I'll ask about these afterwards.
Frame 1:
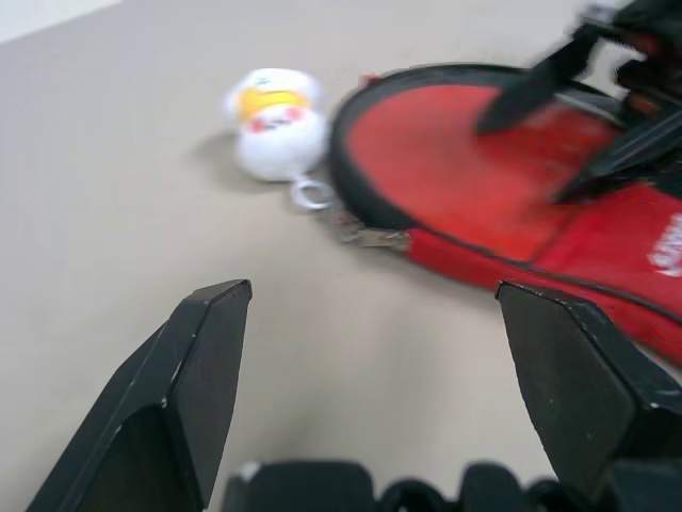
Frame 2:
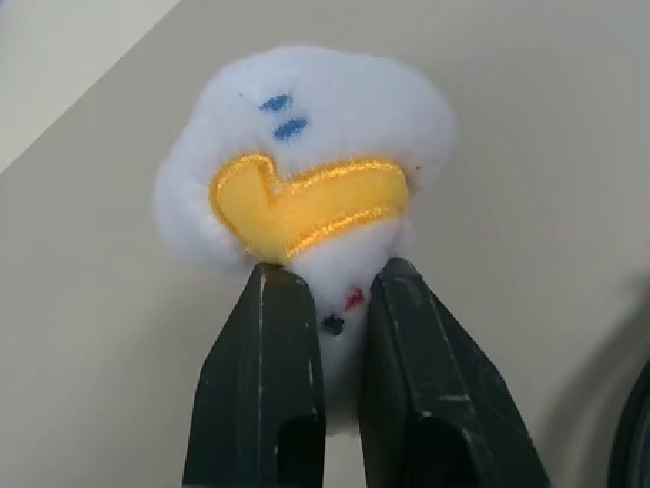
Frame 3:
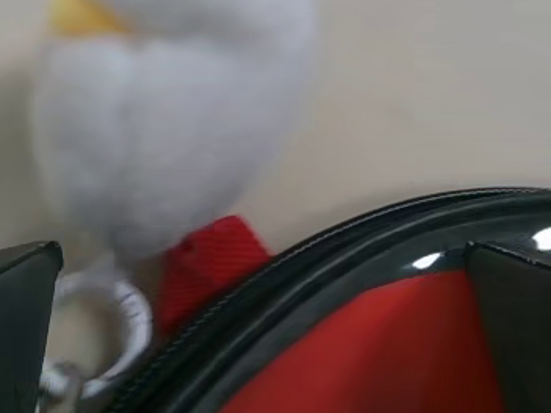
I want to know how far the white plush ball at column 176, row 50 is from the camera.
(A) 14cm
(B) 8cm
(B) 8cm
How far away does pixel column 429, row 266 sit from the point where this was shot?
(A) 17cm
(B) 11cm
(B) 11cm
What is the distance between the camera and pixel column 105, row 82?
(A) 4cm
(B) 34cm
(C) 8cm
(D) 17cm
(C) 8cm
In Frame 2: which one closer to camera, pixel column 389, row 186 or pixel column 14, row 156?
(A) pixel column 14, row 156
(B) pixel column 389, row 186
(B) pixel column 389, row 186
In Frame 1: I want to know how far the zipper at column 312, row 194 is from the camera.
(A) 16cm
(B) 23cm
(B) 23cm
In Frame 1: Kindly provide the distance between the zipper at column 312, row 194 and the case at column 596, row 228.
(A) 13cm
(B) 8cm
(A) 13cm
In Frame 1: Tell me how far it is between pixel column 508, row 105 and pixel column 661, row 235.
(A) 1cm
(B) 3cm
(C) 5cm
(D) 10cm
(D) 10cm
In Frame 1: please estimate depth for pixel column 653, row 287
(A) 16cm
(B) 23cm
(A) 16cm
